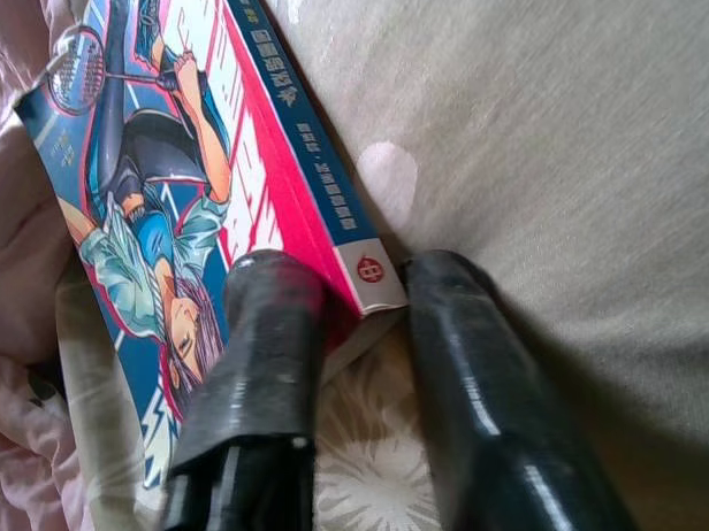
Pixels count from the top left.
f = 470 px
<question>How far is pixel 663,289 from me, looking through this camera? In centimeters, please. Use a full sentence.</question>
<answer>The range from the camera to pixel 663,289 is 6.4 cm.</answer>
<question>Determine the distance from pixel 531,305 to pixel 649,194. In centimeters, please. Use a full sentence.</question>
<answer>Pixel 531,305 and pixel 649,194 are 2.5 cm apart.</answer>
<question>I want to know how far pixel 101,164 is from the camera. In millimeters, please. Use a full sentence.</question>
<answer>Measured from the camera, pixel 101,164 is 204 mm away.</answer>
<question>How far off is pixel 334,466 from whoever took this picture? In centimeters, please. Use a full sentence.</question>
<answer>The range from the camera to pixel 334,466 is 12.3 cm.</answer>
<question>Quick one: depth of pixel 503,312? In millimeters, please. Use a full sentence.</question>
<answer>Pixel 503,312 sits 84 mm from the camera.</answer>
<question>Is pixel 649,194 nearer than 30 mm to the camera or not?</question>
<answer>No</answer>
